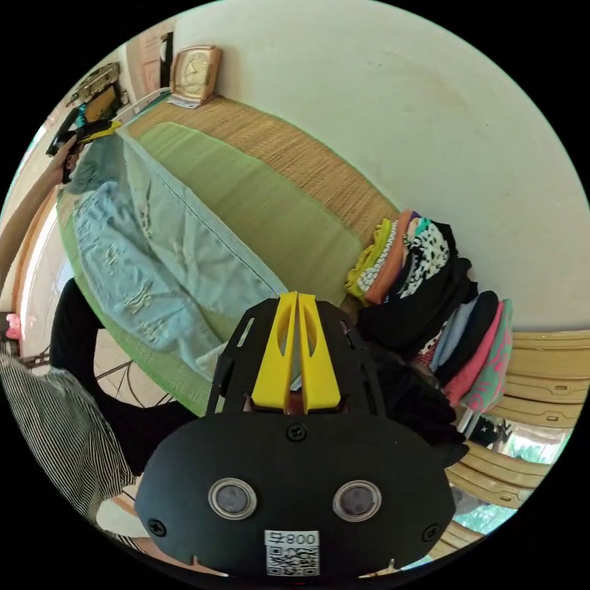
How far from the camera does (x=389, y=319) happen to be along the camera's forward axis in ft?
1.120

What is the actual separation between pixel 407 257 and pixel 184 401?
0.673 m

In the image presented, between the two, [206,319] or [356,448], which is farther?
[206,319]

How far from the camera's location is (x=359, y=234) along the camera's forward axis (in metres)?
0.511

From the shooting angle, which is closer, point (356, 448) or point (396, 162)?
point (356, 448)

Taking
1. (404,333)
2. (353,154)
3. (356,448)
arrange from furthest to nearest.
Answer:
(353,154), (404,333), (356,448)

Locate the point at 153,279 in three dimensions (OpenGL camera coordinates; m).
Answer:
(-0.365, 0.054, -0.349)

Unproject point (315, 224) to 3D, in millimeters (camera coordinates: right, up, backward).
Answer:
(56, 222, -475)

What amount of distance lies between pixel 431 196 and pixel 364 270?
0.381 metres

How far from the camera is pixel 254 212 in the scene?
432mm

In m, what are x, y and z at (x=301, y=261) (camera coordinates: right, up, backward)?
(0.013, 0.105, -0.458)

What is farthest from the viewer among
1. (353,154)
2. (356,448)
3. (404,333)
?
(353,154)

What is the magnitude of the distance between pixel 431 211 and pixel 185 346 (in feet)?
2.886

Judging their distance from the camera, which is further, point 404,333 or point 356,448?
point 404,333

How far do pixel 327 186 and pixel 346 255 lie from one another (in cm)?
24.9

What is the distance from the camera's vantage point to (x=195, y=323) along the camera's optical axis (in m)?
0.382

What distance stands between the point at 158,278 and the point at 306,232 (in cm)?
41.6

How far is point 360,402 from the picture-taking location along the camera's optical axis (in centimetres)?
5.8

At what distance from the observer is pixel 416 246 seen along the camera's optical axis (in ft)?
1.171

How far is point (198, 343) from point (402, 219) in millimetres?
711

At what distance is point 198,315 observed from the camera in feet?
1.261

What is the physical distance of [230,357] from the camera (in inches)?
2.88

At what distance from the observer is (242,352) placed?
2.99 inches
